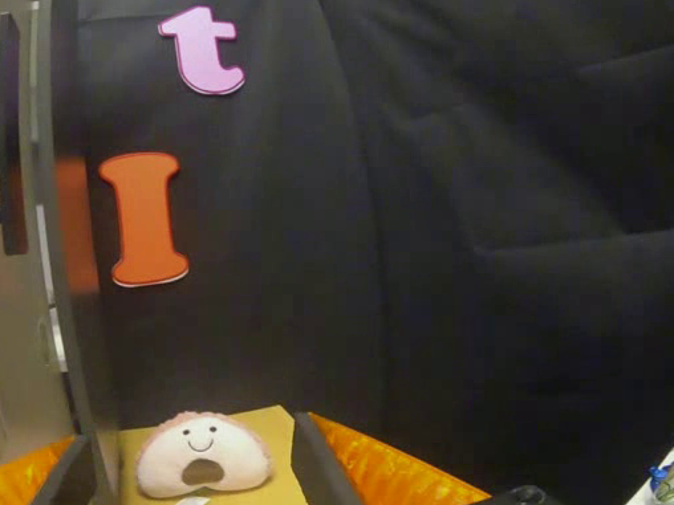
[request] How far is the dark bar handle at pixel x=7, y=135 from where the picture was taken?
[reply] 150 millimetres
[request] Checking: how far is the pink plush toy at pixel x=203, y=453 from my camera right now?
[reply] 597 millimetres
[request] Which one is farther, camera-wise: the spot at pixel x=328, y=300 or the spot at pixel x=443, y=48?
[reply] the spot at pixel x=328, y=300
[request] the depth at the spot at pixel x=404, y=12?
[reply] 934 millimetres
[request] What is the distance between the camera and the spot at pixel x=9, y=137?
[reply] 153 millimetres
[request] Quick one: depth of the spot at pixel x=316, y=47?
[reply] 1045 millimetres
